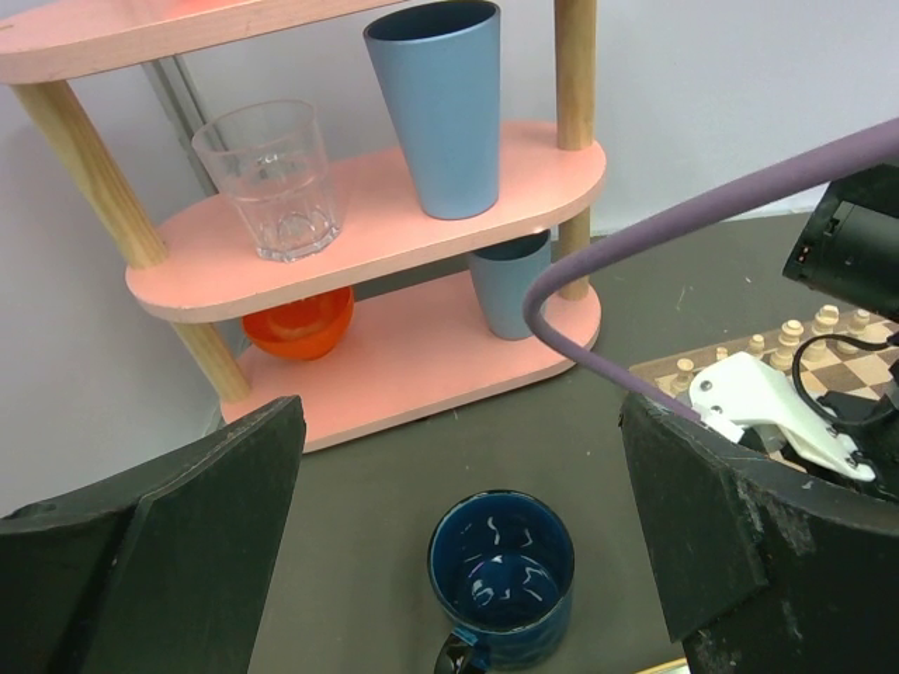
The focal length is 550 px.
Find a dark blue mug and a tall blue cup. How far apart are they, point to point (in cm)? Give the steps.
Dark blue mug: at (500, 551), depth ≈ 38.7 cm
Tall blue cup: at (436, 52), depth ≈ 31.5 cm
Gap in the image plane ≈ 31.8 cm
Depth gap = 38.7 − 31.5 = 7.2 cm
Distance = √(gap in the image plane² + depth gap²) = √(31.8² + 7.2²) = 32.6 cm
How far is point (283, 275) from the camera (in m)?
0.390
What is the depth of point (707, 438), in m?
0.107
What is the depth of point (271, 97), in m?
0.625
